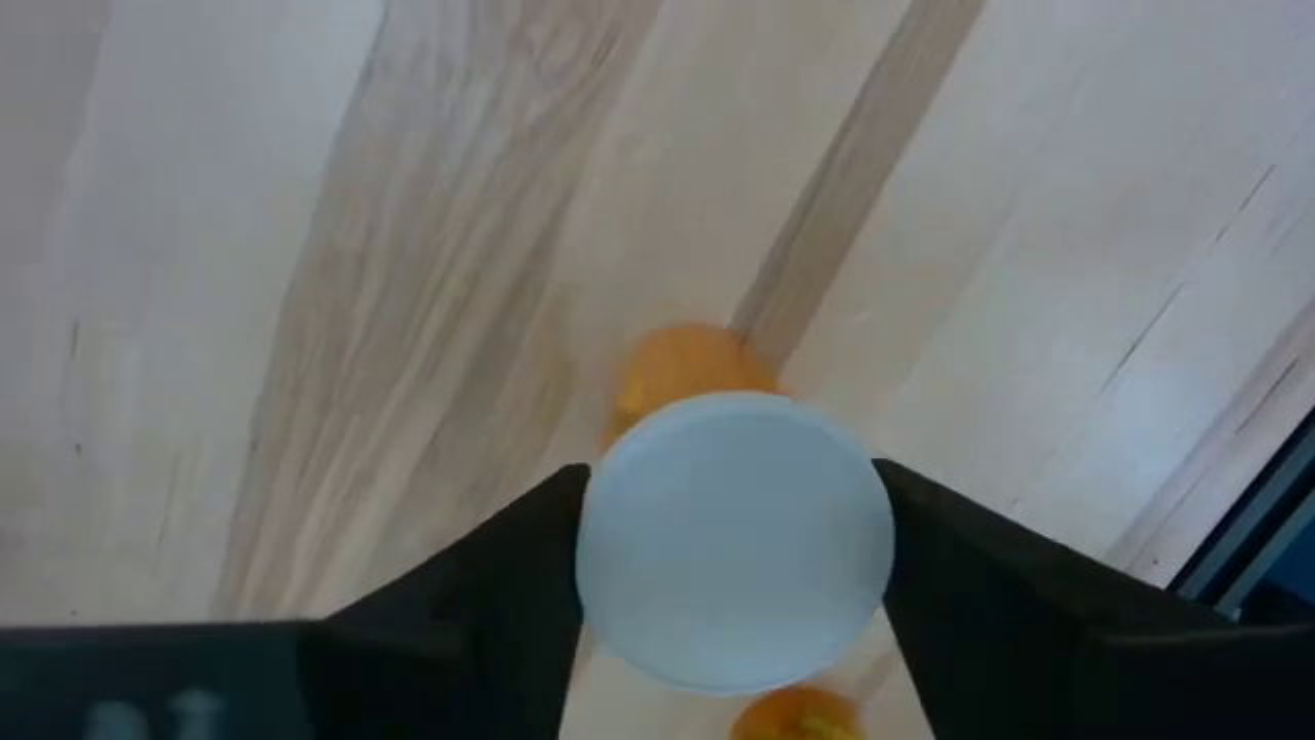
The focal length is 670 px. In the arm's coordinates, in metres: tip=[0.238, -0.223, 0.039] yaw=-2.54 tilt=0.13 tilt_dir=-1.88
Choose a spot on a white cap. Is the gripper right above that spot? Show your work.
White cap: pixel (734, 539)
Going straight down, the gripper lands at: (725, 492)
Error right in the image ≈ -0.004 m
Error up in the image ≈ 0.004 m
Image right, in the arm's axes = (cos(yaw), sin(yaw)) = (cos(-2.54), sin(-2.54)) = (-0.824, -0.566)
Image up, in the arm's axes = (-sin(yaw), cos(yaw)) = (0.566, -0.824)
Move = error right · image right + error up · image up = -0.004 · (-0.824, -0.566) + 0.004 · (0.566, -0.824) = (0.006, -0.001) m
Goal = tip + move = (0.238, -0.223) + (0.006, -0.001) = (0.244, -0.224) m
Distance to move = √(0.006² + (-0.001)²) = 0.006 m
Lined up (within 0.02 m)? 0.006 < 0.02, so yes
